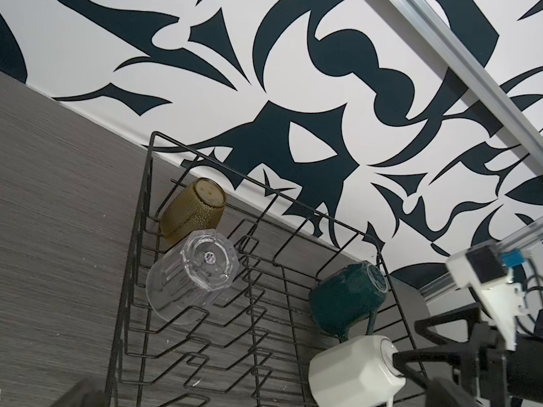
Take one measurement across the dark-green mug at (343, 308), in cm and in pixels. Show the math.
Actual span ≈ 12.8 cm
Edge pixels: (317, 324), (387, 282)
Span in the image = sqrt((387 - 317)^2 + (324 - 282)^2) = 82 px
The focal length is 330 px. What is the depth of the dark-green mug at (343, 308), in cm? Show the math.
Depth = focal length * actual span / span in the image = 330 * 12.8 / 82 = 51.5 cm
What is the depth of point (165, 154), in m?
0.62
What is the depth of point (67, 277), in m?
0.38
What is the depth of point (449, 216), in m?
0.80
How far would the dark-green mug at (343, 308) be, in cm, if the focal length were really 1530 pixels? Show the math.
Depth = focal length * actual span / span in the image = 1530 * 12.8 / 82 = 238.8 cm
